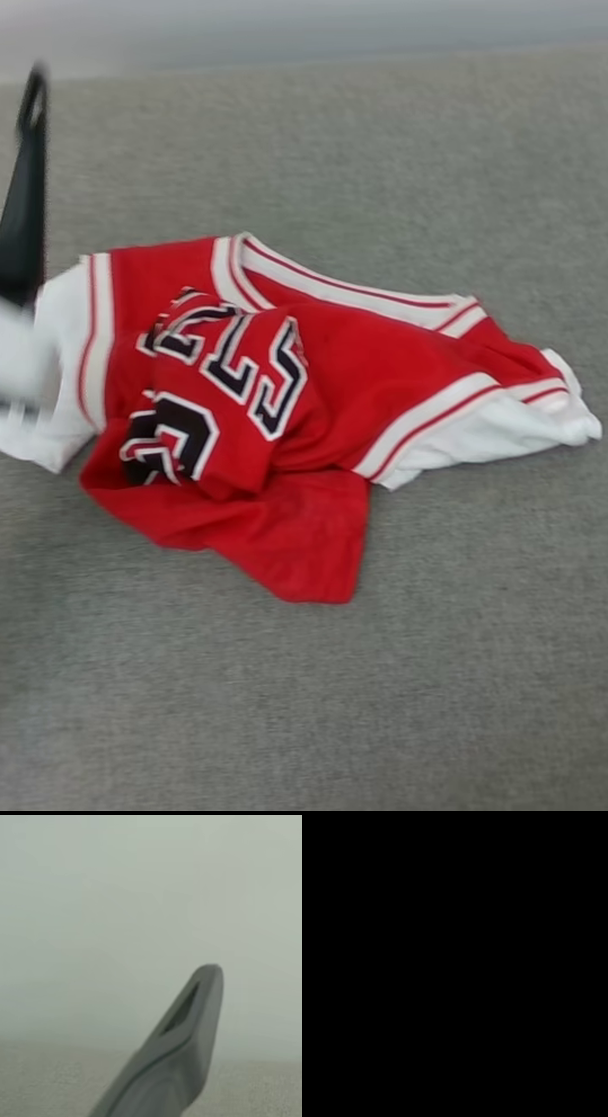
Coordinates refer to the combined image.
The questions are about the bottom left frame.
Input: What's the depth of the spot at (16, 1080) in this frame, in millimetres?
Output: 457 mm
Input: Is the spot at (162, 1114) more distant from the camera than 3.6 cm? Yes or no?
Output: Yes
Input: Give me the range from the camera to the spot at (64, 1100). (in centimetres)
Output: 41.3 cm
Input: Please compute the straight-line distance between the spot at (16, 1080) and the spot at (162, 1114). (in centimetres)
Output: 40.4 cm
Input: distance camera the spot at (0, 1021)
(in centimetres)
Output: 76.5 cm
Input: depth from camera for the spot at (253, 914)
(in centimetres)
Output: 57.1 cm
